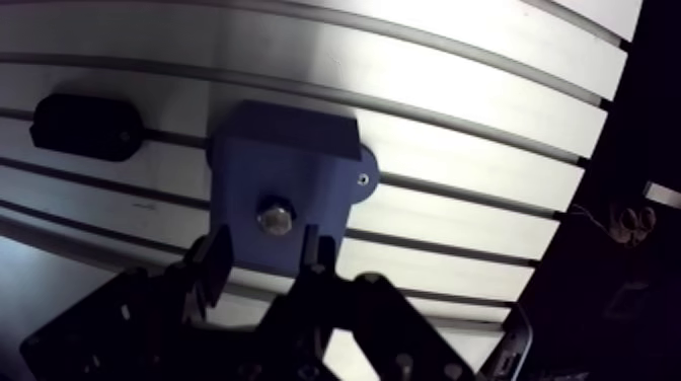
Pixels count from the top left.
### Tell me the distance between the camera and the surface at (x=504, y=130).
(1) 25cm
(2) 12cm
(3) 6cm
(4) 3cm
(1) 25cm

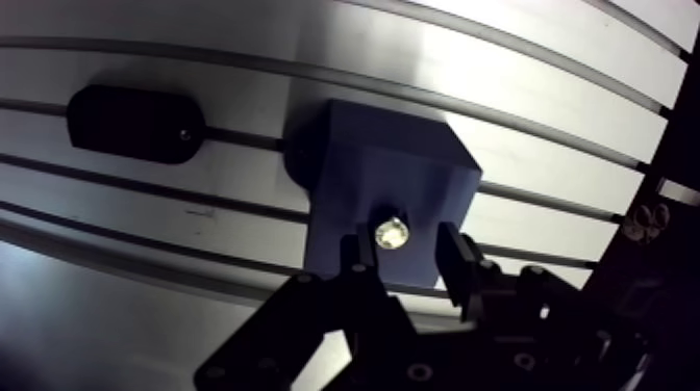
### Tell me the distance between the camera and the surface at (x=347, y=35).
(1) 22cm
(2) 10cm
(1) 22cm

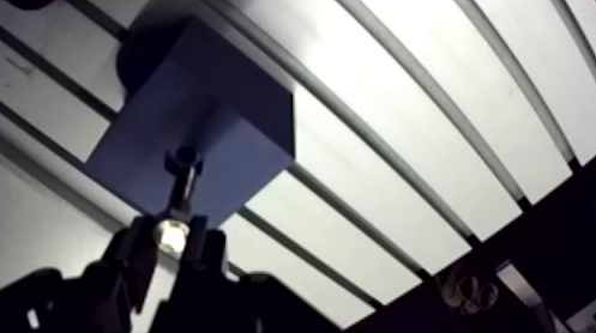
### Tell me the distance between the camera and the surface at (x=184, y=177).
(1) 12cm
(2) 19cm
(2) 19cm

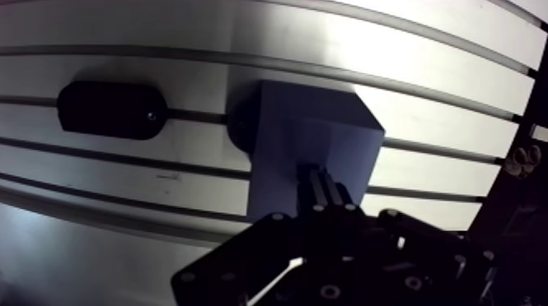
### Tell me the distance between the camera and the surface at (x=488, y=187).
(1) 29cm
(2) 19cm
(1) 29cm

